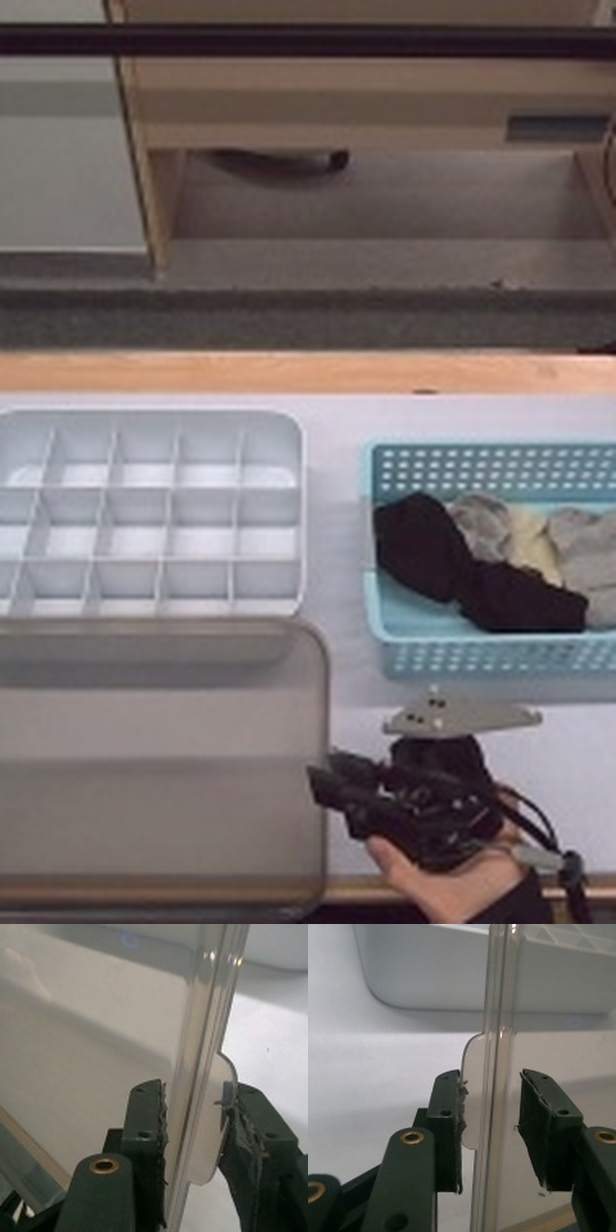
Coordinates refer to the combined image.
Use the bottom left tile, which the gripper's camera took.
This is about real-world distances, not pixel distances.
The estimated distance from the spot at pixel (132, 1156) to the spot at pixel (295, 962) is 0.173 metres.
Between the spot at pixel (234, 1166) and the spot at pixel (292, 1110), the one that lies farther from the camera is the spot at pixel (292, 1110).
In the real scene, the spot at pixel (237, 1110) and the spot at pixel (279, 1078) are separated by 0.095 metres, point to point.
